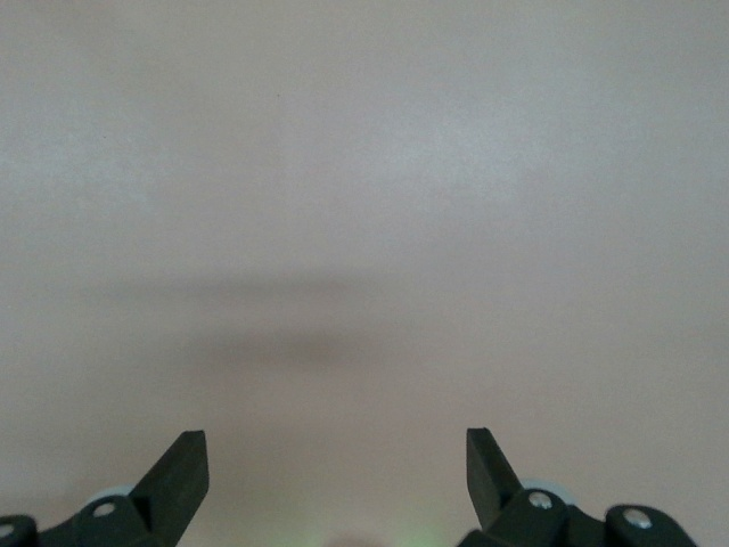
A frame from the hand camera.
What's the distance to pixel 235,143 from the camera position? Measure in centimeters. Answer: Approx. 58.2 cm.
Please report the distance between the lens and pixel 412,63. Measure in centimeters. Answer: Approx. 55.7 cm.
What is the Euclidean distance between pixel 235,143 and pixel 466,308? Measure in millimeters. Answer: Approx. 382 mm.
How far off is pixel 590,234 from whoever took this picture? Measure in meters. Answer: Approx. 0.582 m.
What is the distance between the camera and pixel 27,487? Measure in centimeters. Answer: Approx. 67.7 cm.
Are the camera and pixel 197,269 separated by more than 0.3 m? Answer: Yes.
